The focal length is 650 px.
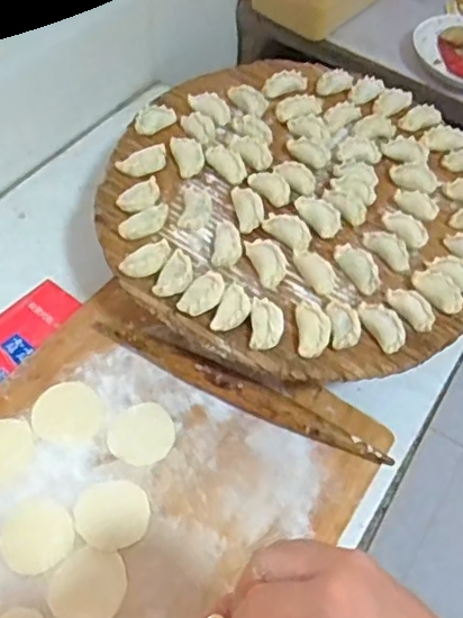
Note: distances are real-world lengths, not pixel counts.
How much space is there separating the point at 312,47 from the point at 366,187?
0.497 metres

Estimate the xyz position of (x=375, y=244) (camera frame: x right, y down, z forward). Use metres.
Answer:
(0.156, -0.070, 0.697)

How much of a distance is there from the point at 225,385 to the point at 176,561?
17.2cm

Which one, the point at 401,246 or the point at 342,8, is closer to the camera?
the point at 401,246

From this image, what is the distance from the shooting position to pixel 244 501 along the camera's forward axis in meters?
0.645

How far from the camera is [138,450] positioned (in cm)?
66.5

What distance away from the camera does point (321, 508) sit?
0.648 m

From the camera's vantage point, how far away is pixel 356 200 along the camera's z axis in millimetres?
723

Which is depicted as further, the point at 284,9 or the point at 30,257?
the point at 284,9

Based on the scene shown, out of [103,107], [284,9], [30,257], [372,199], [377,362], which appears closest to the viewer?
[377,362]

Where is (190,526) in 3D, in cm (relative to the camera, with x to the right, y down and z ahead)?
(-3.8, 20.4, 63.0)

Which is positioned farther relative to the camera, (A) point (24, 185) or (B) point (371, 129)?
(A) point (24, 185)

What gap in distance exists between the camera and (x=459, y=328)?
2.178 feet

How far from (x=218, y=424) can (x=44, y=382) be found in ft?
0.615

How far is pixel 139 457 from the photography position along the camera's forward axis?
2.166 ft

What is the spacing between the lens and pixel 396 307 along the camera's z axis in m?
0.652

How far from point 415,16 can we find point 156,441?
2.999ft

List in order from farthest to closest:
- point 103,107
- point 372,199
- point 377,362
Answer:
point 103,107 > point 372,199 > point 377,362

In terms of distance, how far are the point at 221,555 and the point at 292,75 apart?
593 mm

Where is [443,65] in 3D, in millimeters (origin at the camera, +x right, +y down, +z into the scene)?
(353, -405, 1055)

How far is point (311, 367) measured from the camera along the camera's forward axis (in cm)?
62.1

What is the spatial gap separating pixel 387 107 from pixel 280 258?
30.9cm

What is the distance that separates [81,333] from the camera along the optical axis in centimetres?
73.9
